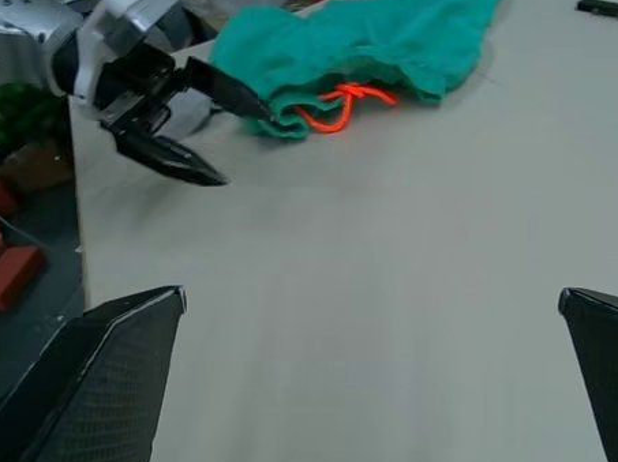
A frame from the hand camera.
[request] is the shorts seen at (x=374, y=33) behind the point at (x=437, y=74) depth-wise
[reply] Yes.
